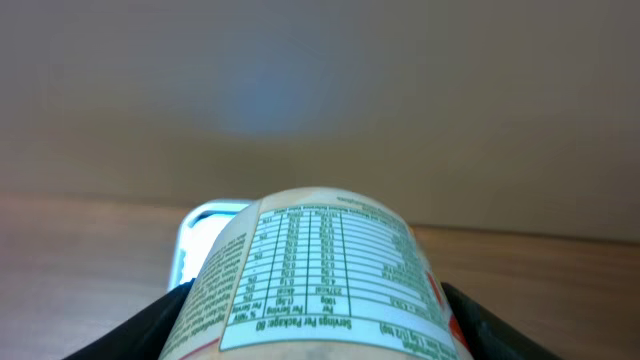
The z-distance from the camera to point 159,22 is 205 millimetres.
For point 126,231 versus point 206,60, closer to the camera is point 206,60.
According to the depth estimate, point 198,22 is 201 millimetres from the camera.
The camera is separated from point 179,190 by 364 millimetres.
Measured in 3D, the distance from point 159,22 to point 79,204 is 299 millimetres.
